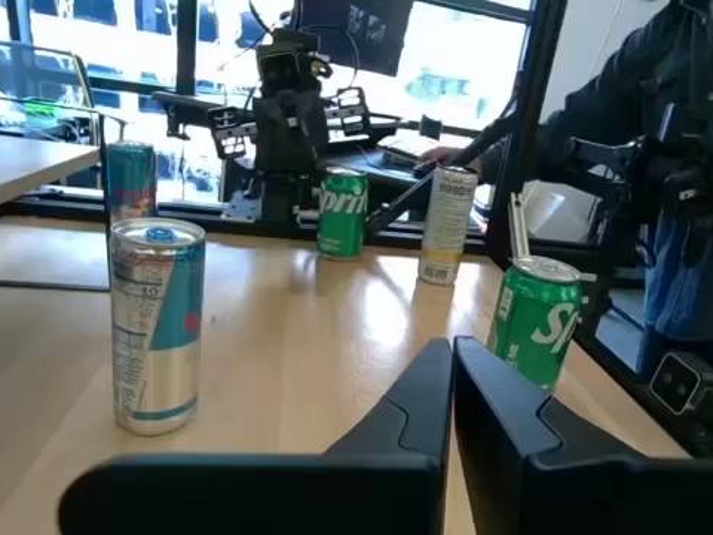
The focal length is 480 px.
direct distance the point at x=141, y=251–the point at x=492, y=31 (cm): 328
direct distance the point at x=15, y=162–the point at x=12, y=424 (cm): 18
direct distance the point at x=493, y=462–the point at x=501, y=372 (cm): 2
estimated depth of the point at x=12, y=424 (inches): 13
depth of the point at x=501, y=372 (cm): 8
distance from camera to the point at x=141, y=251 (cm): 28
